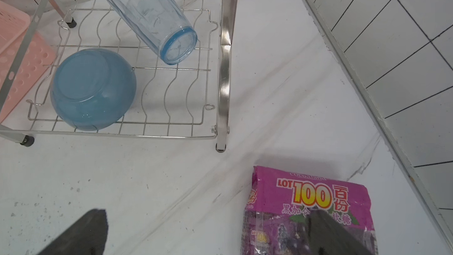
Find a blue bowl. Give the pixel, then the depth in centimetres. (93, 88), 26.5 cm
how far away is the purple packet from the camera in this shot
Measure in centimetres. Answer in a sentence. In this image, the depth of the purple packet is roughly 24.5 cm.
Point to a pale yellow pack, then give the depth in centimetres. I'd need a view that shows the pale yellow pack, and this one doesn't.
